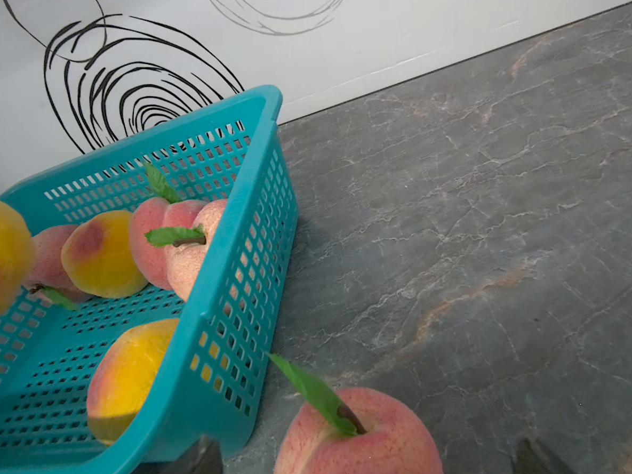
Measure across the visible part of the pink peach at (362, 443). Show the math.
Real size ≈ 6.4 cm
Endpoints: (282, 443), (434, 443)
Size in the image = 434 − 282 = 152 px
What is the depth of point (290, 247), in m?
0.308
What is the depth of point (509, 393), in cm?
18.9
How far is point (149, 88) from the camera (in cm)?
51.4
